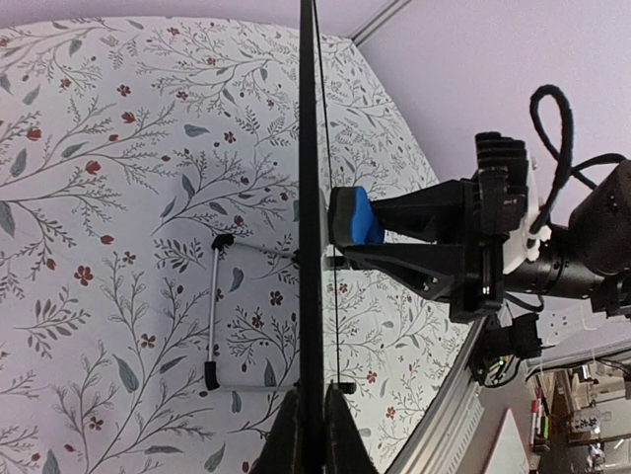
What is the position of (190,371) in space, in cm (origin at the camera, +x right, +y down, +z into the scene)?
(-10.9, 12.4, 27.0)

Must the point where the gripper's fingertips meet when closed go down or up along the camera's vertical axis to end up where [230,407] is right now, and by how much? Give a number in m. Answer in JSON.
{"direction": "down", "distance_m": 0.111}

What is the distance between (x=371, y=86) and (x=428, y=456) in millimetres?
723

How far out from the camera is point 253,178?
0.395 metres

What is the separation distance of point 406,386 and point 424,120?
0.601 m

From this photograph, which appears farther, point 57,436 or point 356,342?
point 356,342

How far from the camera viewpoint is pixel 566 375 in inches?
39.86

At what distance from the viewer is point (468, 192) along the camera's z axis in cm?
20.6

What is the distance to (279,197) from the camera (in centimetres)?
40.9

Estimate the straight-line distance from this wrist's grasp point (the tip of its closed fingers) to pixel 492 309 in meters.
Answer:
0.143

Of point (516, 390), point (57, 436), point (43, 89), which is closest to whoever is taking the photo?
point (57, 436)

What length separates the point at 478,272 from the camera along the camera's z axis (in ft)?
0.618

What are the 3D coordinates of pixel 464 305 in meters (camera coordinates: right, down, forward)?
(0.099, 0.047, 0.199)

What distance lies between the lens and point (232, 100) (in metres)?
0.416

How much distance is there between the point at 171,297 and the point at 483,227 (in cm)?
25.8

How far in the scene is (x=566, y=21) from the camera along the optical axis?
0.460 metres

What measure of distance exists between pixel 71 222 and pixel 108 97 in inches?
5.94

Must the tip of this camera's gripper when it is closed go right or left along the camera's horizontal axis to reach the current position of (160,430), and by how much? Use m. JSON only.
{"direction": "left", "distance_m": 0.129}

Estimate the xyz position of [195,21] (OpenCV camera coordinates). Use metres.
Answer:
(-0.179, -0.323, 0.426)

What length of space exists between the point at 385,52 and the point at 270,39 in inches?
14.23

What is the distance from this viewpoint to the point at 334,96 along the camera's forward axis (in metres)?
0.579

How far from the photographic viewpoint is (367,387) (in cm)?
38.9

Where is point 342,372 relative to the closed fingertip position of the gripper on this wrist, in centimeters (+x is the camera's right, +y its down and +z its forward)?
(3.5, 11.4, 28.0)

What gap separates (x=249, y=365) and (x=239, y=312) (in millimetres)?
54

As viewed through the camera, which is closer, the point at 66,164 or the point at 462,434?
the point at 66,164

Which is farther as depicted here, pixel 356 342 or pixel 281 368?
pixel 356 342

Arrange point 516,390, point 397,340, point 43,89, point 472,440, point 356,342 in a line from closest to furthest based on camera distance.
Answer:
point 43,89 < point 356,342 < point 397,340 < point 472,440 < point 516,390
